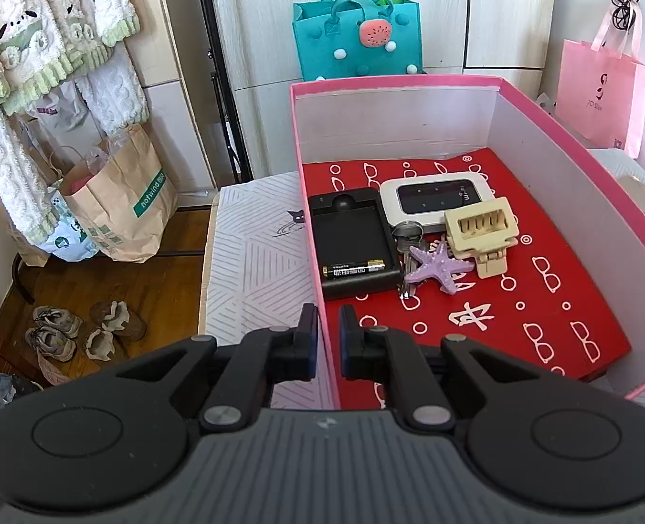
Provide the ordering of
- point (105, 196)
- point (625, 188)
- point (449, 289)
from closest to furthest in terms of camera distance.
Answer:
point (449, 289) → point (625, 188) → point (105, 196)

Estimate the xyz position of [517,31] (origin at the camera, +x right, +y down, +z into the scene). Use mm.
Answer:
(647, -741, 859)

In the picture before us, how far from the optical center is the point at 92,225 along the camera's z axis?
0.858 metres

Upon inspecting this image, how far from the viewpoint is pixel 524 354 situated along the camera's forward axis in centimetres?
20.3

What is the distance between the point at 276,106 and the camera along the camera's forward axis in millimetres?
988

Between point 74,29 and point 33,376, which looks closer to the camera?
point 74,29

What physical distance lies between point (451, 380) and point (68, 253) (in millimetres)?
1249

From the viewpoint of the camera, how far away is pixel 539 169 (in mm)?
263

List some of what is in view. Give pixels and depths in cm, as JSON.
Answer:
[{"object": "teal bag", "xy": [358, 40], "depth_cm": 69.2}, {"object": "pink box", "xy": [580, 159], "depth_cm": 20.8}]

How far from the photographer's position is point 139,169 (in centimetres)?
93.2

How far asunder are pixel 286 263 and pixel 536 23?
4.000 feet

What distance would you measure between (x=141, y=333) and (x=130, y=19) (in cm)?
92.7

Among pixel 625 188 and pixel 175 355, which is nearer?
pixel 175 355

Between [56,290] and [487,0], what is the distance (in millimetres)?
1835

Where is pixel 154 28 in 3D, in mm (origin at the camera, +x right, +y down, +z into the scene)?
(-507, -683, 810)

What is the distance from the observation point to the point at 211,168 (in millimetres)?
1259

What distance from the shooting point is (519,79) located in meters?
1.003

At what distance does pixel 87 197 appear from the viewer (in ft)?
2.619
